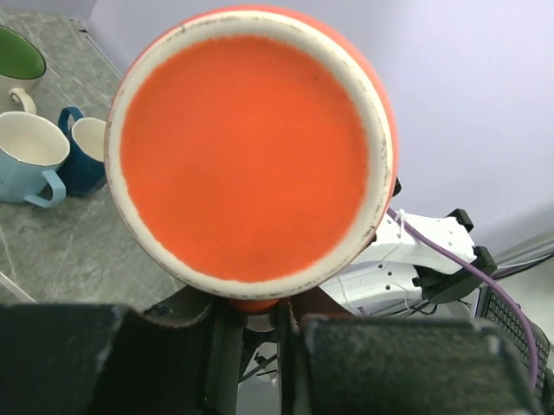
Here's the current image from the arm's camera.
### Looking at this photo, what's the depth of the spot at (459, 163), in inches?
27.0 in.

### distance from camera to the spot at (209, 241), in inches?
3.1 in.

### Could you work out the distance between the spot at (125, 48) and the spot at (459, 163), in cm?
80.1 cm.

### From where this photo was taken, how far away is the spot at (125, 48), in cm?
80.5 cm.

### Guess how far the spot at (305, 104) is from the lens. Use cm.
7.2 cm.

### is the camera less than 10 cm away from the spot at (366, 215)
Yes.

